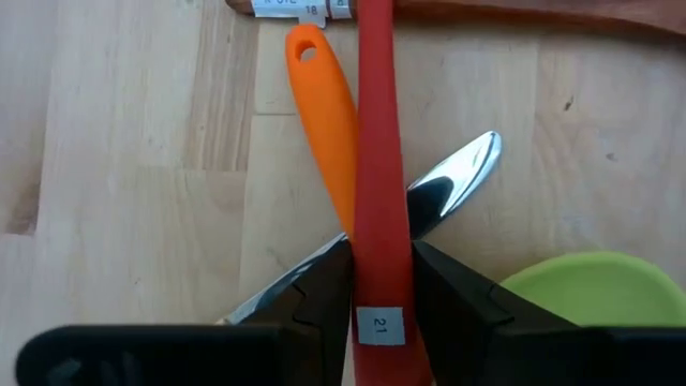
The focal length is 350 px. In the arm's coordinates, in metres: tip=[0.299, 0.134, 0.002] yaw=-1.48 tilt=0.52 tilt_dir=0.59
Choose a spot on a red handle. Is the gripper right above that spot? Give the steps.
Red handle: at (381, 182)
Going straight down, the gripper lands at: (378, 254)
Error right in the picture ≈ 0.004 m
Error up in the picture ≈ 0.021 m
Picture right, in the arm's axes = (cos(yaw), sin(yaw)) = (cos(-1.48), sin(-1.48)) = (0.091, -0.996)
Picture up, in the arm's axes = (-sin(yaw), cos(yaw)) = (0.996, 0.091)
Move = error right · picture right + error up · picture up = 0.004 · (0.091, -0.996) + 0.021 · (0.996, 0.091) = (0.021, -0.002) m
Target = tip + move = (0.299, 0.134) + (0.021, -0.002) = (0.320, 0.132) m
Length of the move = √(0.021² + (-0.002)²) = 0.021 m
Lined up (within 0.02 m)? 0.021 ≥ 0.02, so no
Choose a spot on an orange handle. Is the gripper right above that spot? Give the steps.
Orange handle: at (323, 119)
Going straight down, the gripper lands at: (378, 254)
Error right in the picture ≈ -0.015 m
Error up in the picture ≈ 0.042 m
Picture right, in the arm's axes = (cos(yaw), sin(yaw)) = (cos(-1.48), sin(-1.48)) = (0.091, -0.996)
Picture up, in the arm's axes = (-sin(yaw), cos(yaw)) = (0.996, 0.091)
Move = error right · picture right + error up · picture up = -0.015 · (0.091, -0.996) + 0.042 · (0.996, 0.091) = (0.040, 0.019) m
Target = tip + move = (0.299, 0.134) + (0.040, 0.019) = (0.339, 0.153) m
Length of the move = √(0.040² + 0.019²) = 0.044 m
Lined up (within 0.02 m)? 0.044 ≥ 0.02, so no
